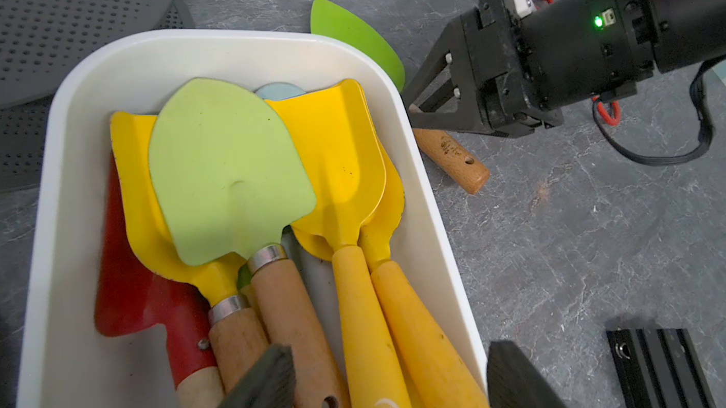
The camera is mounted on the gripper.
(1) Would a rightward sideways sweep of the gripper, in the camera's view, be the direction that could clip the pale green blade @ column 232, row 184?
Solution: no
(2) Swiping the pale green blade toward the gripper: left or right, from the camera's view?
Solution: right
